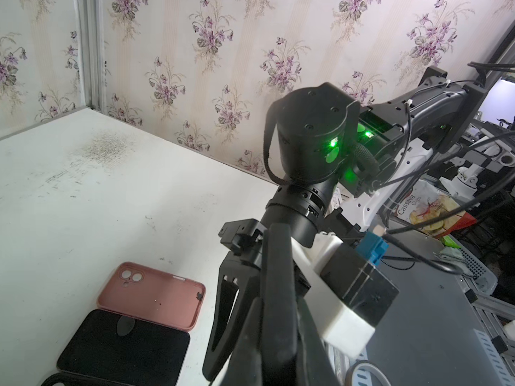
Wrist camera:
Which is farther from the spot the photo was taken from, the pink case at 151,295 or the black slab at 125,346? Looking at the pink case at 151,295 and the black slab at 125,346, the one further back is the pink case.
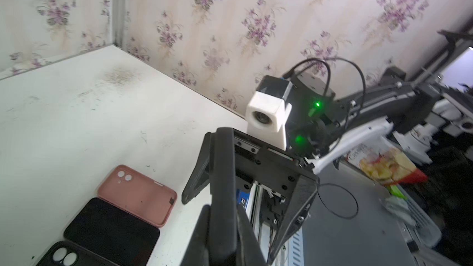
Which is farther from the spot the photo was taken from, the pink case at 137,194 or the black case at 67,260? Looking at the pink case at 137,194 and the black case at 67,260, the one further back is the pink case.
